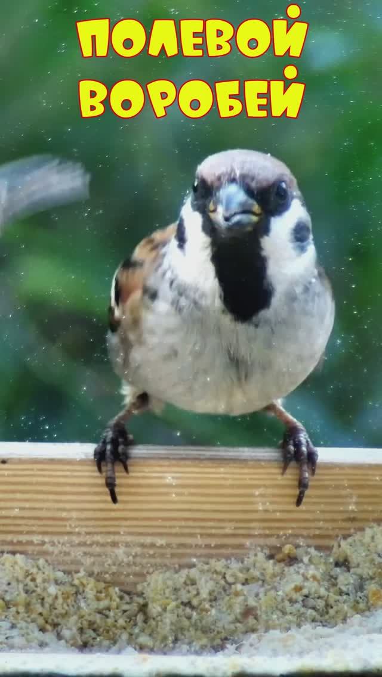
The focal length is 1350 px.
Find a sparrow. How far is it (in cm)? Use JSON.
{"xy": [222, 307], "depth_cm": 36.6}
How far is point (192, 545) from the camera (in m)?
0.38
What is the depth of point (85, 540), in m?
0.38
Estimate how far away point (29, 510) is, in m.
0.38
